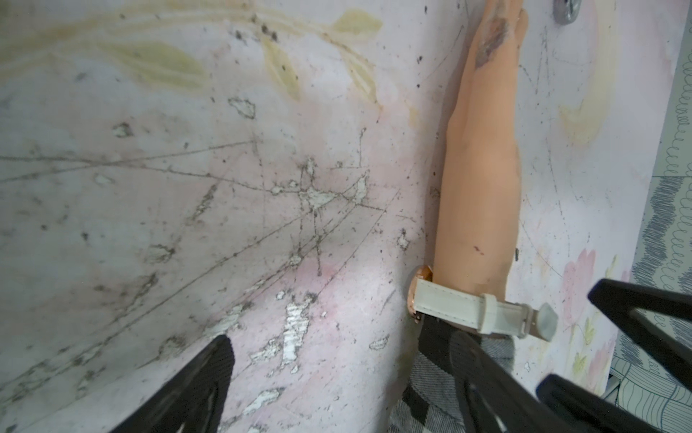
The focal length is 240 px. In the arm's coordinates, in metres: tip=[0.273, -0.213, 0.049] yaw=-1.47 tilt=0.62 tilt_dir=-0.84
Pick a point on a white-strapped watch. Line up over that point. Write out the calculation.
White-strapped watch: at (481, 313)
Spot straight below the gripper: (306, 307)
Gap right in the image ≈ 0.074 m
Gap up in the image ≈ 0.000 m
Image right, in the arm's axes = (cos(yaw), sin(yaw)) = (cos(-1.47), sin(-1.47)) = (0.101, -0.995)
Image up, in the arm's axes = (-sin(yaw), cos(yaw)) = (0.995, 0.101)
Move = gap right · image right + gap up · image up = 0.074 · (0.101, -0.995) + 0.000 · (0.995, 0.101) = (0.007, -0.074) m
Target = tip + move = (0.273, -0.213) + (0.007, -0.074) = (0.280, -0.287) m
Distance to move = √(0.007² + (-0.074)²) = 0.074 m
Already lined up (within 0.02 m)? 0.074 ≥ 0.02, so no
